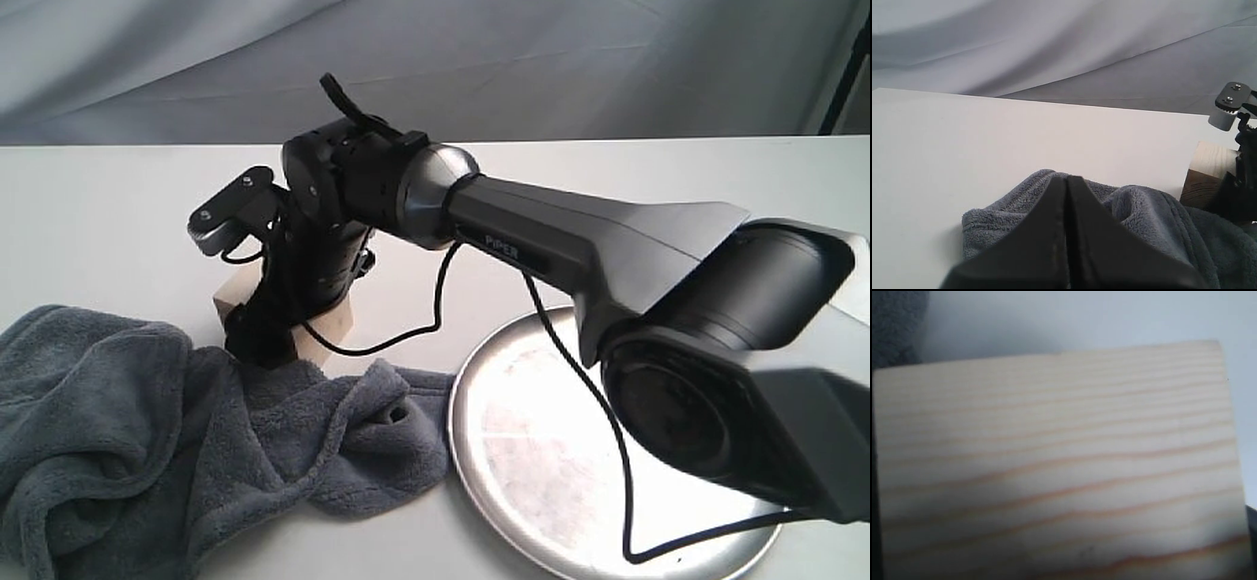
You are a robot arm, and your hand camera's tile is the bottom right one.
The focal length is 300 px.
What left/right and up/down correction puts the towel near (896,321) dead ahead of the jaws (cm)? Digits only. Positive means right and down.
-6.4, -7.0

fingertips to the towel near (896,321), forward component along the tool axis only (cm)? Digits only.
1.9

